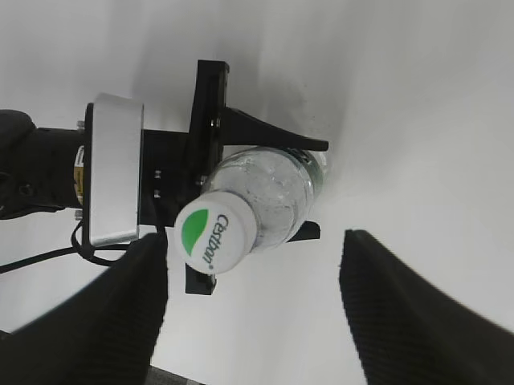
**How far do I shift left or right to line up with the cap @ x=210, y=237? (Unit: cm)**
left by 1.6 cm

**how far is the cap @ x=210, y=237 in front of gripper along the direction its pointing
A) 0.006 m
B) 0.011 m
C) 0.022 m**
C

